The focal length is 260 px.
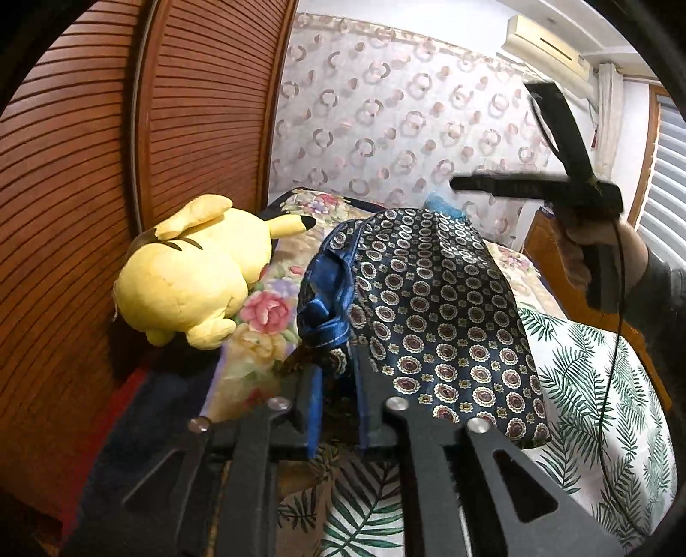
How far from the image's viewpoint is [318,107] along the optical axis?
63.71 inches

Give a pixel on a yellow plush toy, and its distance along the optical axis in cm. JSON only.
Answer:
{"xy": [193, 274], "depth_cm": 37.3}

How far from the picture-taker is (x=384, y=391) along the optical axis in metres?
0.085

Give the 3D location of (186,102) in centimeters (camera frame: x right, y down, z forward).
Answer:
(-35.9, -42.5, 42.3)

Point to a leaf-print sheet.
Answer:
[600, 386]

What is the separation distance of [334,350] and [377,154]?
196.1cm

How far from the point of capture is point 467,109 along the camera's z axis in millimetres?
1479

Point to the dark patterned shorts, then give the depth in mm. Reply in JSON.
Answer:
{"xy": [437, 309], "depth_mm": 197}

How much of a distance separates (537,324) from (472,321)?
0.798 feet

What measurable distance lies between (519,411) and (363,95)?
2018 millimetres

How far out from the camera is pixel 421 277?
0.737ft

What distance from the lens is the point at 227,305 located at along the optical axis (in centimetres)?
41.7

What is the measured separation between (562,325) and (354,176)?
1822 millimetres

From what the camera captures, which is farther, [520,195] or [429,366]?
[520,195]

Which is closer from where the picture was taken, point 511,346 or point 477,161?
point 511,346

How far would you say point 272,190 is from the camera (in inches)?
79.20

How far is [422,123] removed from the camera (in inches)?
63.36

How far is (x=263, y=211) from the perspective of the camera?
42.34 inches

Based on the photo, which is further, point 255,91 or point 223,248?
point 255,91

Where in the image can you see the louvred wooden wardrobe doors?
[107,150]

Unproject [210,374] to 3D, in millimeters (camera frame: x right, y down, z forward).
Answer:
(-232, 159, 410)
